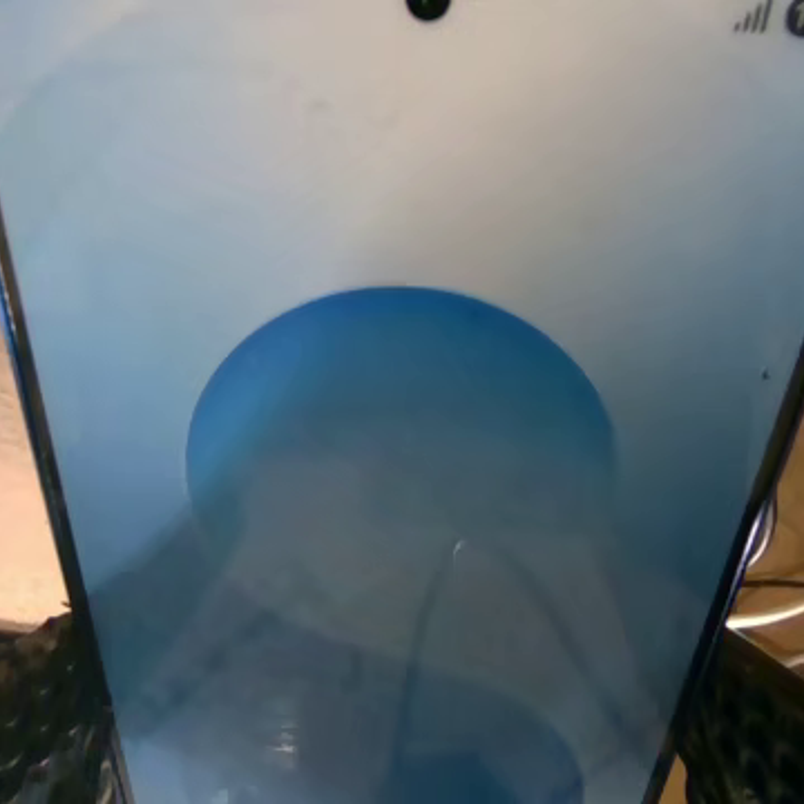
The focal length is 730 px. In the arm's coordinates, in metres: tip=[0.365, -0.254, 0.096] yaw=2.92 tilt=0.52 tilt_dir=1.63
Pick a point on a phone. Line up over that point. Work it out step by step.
Phone: pixel (423, 246)
Where the gripper would land: (400, 660)
Offset right in the picture ≈ 0.005 m
Offset up in the picture ≈ 0.053 m
Picture right, in the arm's axes = (cos(yaw), sin(yaw)) = (cos(2.92), sin(2.92)) = (-0.976, 0.220)
Picture up, in the arm's axes = (-sin(yaw), cos(yaw)) = (-0.220, -0.976)
Move = offset right * picture right + offset up * picture up = 0.005 * (-0.976, 0.220) + 0.053 * (-0.220, -0.976) = (-0.017, -0.051) m
Goal = tip + move = (0.365, -0.254) + (-0.017, -0.051) = (0.348, -0.305) m
Length of the move = sqrt((-0.017)^2 + (-0.051)^2) = 0.054 m
Lined up to begin with (within 0.02 m)? 0.054 >= 0.02, so no
